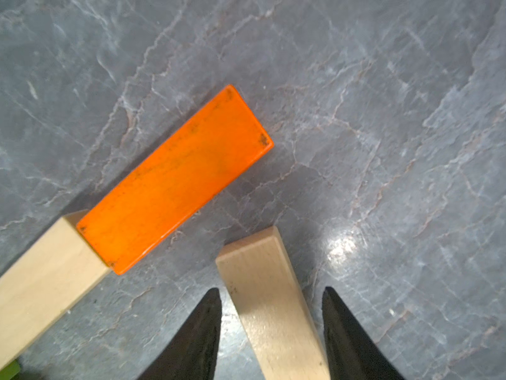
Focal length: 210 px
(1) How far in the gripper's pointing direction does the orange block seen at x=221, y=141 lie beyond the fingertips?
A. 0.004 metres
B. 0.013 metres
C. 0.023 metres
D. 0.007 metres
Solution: C
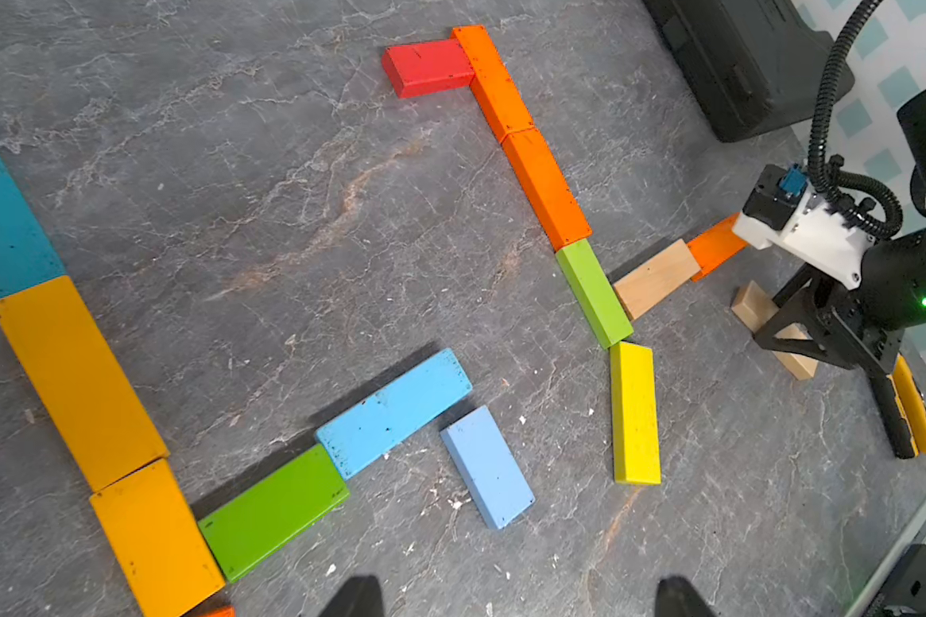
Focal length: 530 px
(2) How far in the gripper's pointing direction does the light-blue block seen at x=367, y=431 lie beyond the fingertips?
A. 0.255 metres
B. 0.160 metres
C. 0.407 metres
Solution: B
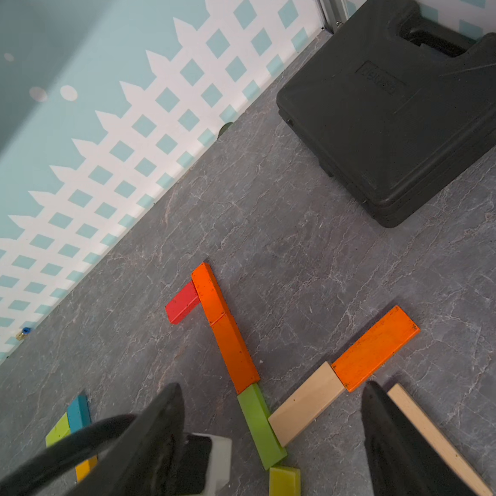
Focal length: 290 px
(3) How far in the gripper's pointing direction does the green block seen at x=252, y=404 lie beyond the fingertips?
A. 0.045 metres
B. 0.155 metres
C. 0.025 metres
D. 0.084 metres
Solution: B
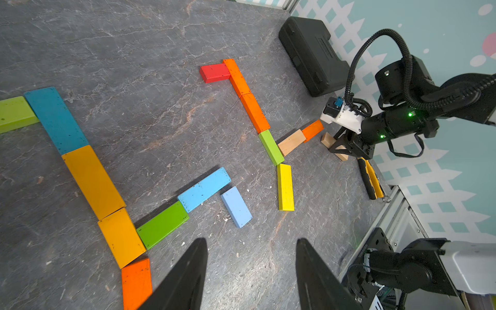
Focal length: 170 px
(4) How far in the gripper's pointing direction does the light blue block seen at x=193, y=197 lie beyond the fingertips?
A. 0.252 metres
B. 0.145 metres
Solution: B
